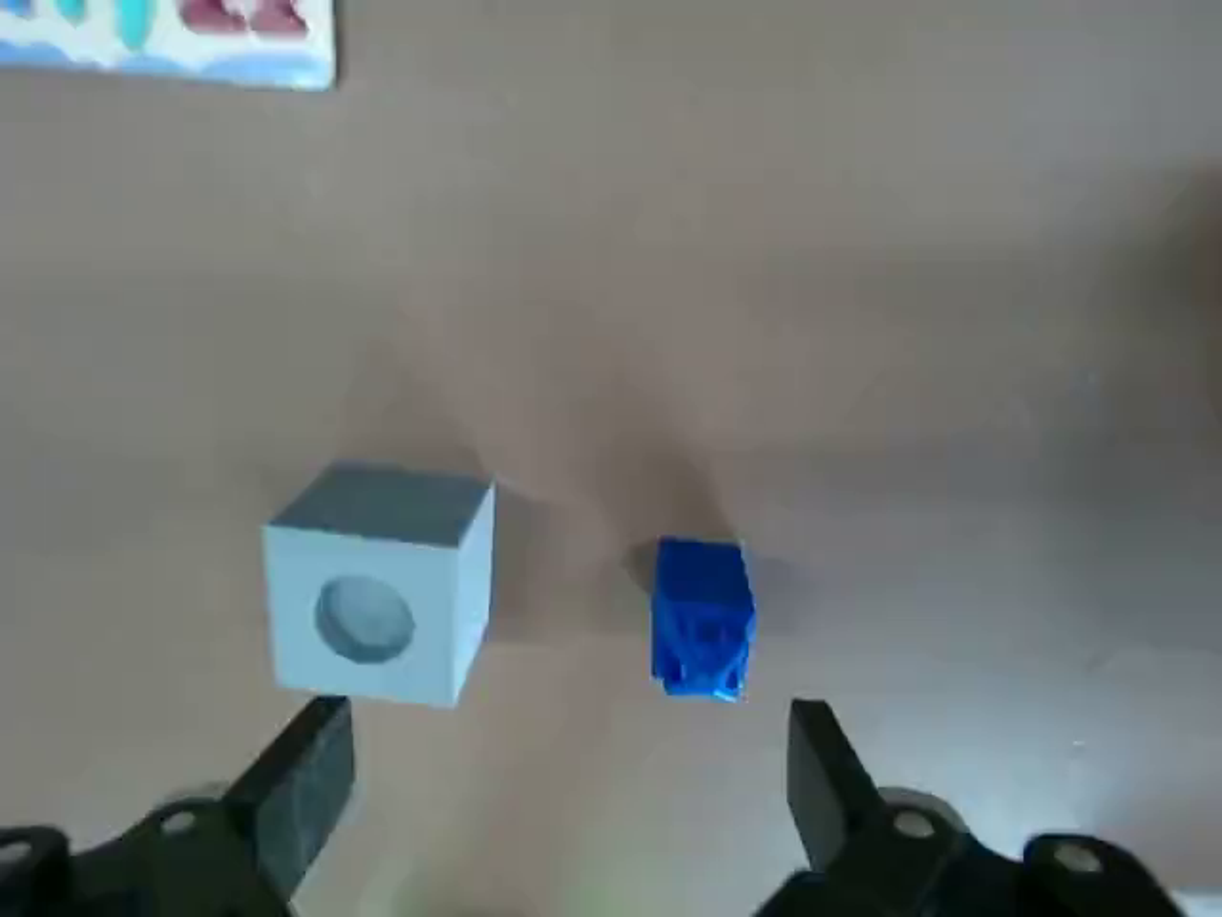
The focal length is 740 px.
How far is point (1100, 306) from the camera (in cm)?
35.5
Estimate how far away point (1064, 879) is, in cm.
8.5
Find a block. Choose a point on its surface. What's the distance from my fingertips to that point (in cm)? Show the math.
Where the fingertips would meet: pixel (575, 709), depth ≈ 15.6 cm
Block: pixel (379, 554), depth ≈ 34.0 cm
Ahead = object depth - fingertip depth = 34.0 - 15.6 = 18.4 cm
Right of the fingertips ≈ -10.0 cm
Down from the fingertips ≈ -1.1 cm
Distance = √(ahead² + right² + down²) = √(18.4² + (-10.0)² + (-1.1)²) = 21.0 cm
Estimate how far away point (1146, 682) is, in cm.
42.8
